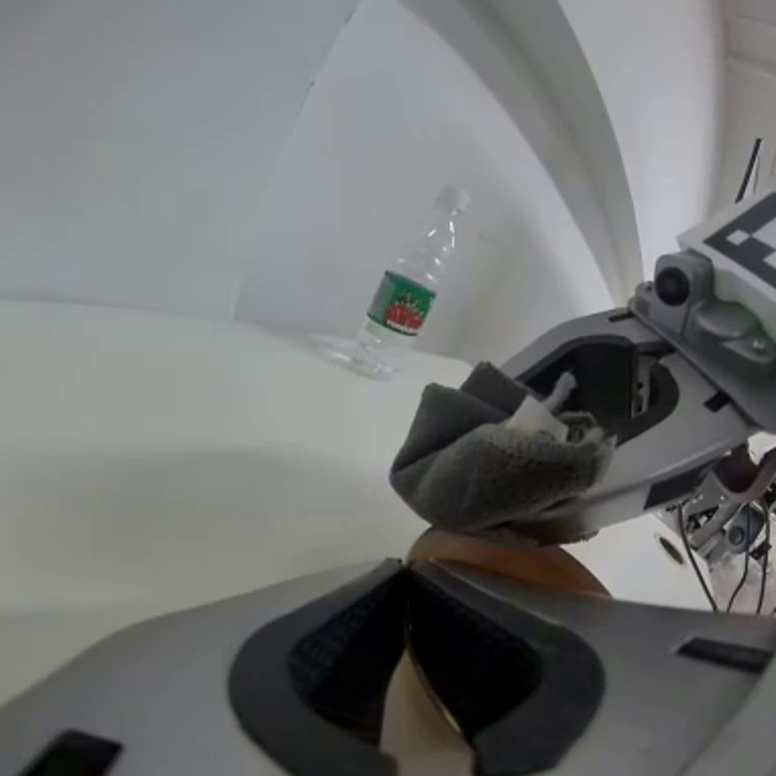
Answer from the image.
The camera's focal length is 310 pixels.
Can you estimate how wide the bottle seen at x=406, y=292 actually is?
0.056 m
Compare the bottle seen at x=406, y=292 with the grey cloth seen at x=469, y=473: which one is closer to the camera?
the grey cloth
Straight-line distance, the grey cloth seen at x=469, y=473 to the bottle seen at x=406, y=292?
0.255 m
